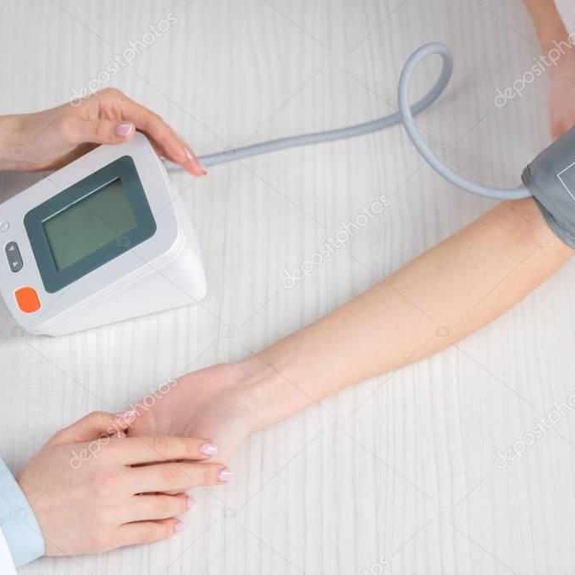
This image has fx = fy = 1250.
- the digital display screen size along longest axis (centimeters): 7.0
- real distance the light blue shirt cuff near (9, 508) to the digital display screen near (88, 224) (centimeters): 22.0
